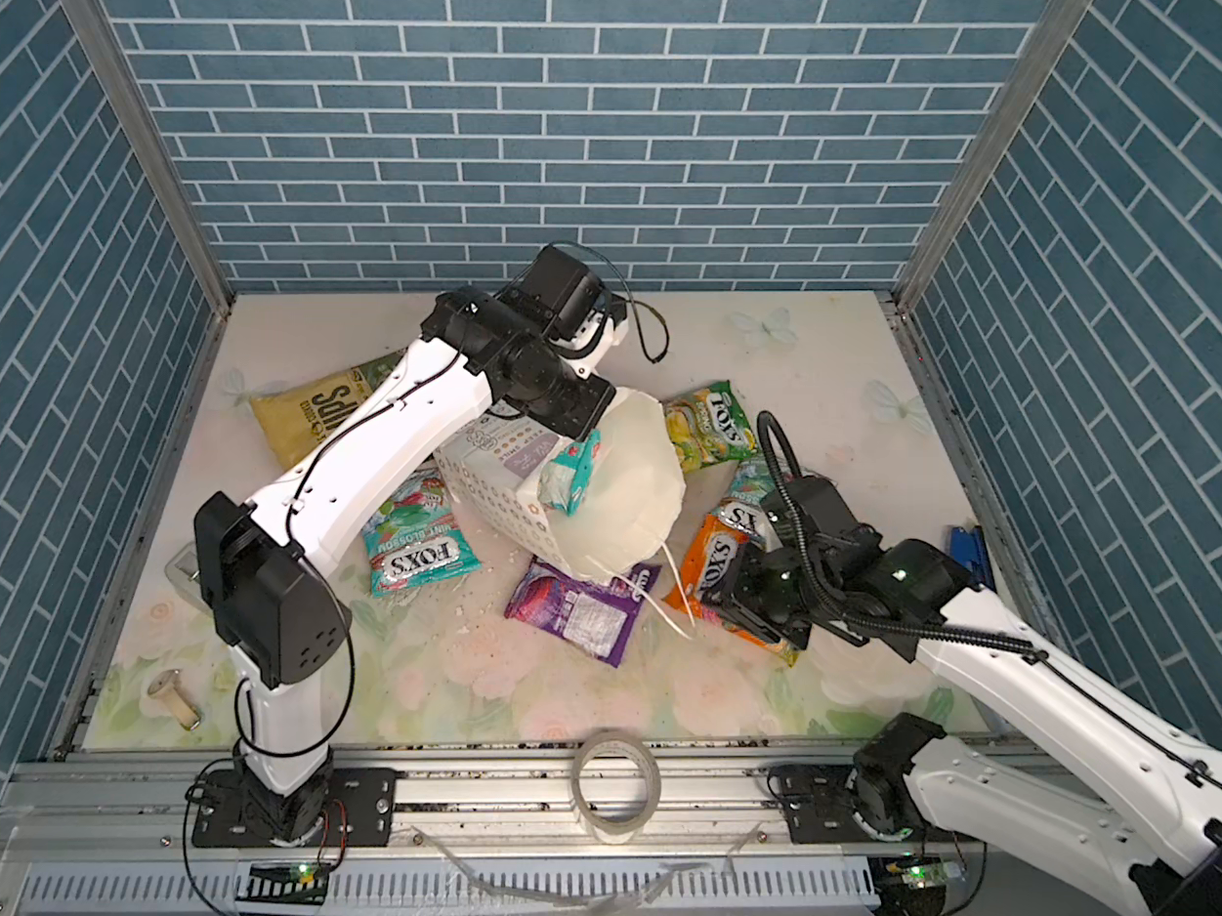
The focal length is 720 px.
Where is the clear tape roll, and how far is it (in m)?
(613, 826), 0.708 m
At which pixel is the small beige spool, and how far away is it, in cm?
(167, 687), 81.2 cm
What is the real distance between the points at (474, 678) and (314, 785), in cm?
22.5
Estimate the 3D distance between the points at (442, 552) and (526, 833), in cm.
31.6
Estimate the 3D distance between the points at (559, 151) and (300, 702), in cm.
78.5
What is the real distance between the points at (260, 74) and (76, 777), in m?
0.865
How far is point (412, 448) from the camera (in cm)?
50.8
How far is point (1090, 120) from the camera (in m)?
0.868
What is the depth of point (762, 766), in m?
0.794
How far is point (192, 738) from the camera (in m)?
0.797
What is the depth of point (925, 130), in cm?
103.2
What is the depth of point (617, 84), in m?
0.972
